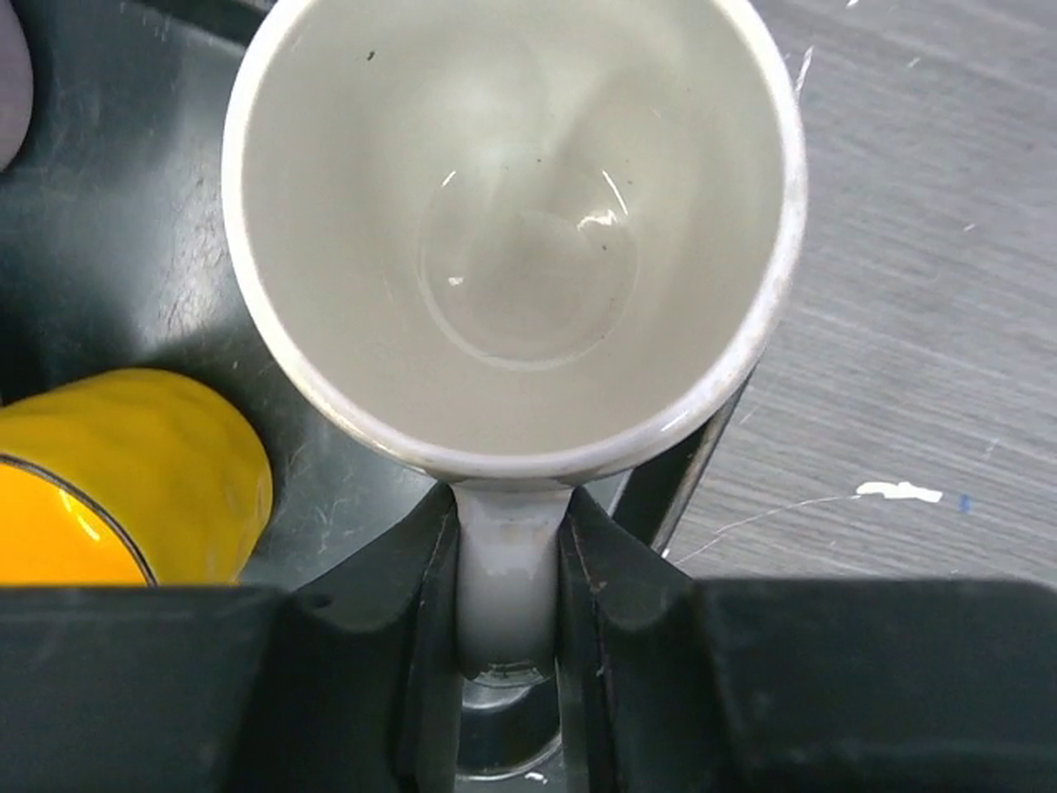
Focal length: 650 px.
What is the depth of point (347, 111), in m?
0.112
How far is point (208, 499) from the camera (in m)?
0.185
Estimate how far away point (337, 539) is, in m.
0.247
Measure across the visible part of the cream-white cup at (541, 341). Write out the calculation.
True size ≈ 7.1 cm
Edge pixels: (266, 341), (765, 341)
Apparent size = 765 − 266 = 499 px
